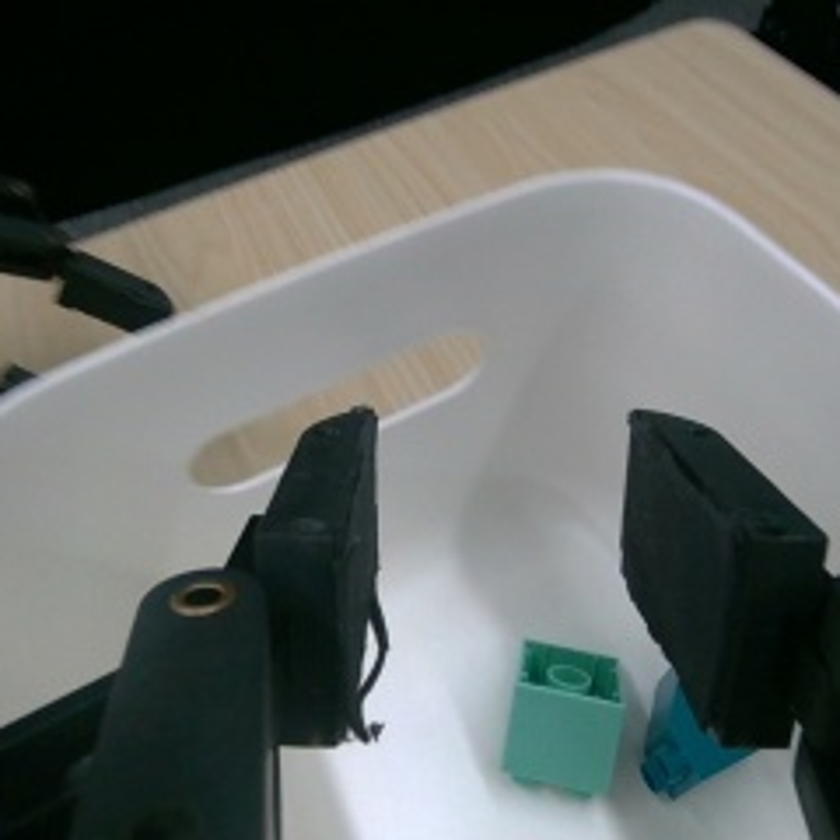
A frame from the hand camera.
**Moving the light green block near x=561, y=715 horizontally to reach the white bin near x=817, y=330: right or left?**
right

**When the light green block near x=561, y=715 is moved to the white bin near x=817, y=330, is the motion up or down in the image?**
up

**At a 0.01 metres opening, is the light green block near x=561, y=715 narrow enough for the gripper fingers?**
no

